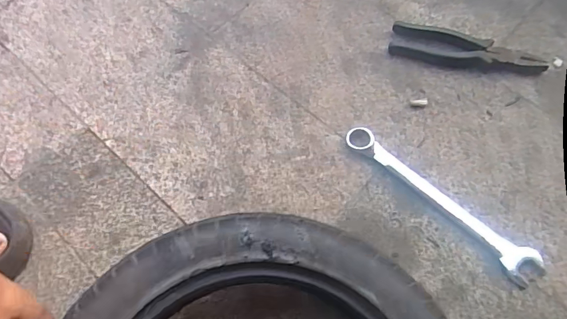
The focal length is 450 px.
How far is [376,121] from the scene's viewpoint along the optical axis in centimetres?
55.3

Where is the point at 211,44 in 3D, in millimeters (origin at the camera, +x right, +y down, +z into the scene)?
(-97, -153, 607)

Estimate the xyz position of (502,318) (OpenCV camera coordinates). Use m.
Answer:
(0.214, 0.156, 0.445)

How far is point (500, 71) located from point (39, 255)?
22.90 inches

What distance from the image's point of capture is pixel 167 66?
1.943ft

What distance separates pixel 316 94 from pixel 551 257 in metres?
0.316

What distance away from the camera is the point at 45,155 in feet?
1.745

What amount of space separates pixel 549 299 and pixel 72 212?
1.661 ft

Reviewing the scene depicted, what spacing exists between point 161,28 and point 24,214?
294 mm

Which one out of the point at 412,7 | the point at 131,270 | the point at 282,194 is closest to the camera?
the point at 131,270

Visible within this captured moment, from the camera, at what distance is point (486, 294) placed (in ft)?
1.495

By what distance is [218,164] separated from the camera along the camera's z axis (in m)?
0.526

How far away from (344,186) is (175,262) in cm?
21.7

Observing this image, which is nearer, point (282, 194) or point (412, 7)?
point (282, 194)

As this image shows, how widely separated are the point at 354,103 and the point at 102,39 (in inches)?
13.68

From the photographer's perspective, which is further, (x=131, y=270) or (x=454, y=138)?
(x=454, y=138)

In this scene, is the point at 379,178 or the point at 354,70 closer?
the point at 379,178

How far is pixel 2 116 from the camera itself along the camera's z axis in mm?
556

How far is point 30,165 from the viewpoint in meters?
0.527

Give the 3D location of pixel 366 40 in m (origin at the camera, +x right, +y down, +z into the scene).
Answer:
(0.112, -0.160, 0.614)

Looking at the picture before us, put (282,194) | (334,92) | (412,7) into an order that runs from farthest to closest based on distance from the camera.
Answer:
(412,7)
(334,92)
(282,194)

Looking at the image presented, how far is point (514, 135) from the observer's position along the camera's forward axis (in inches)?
21.36

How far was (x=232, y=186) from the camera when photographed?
514mm
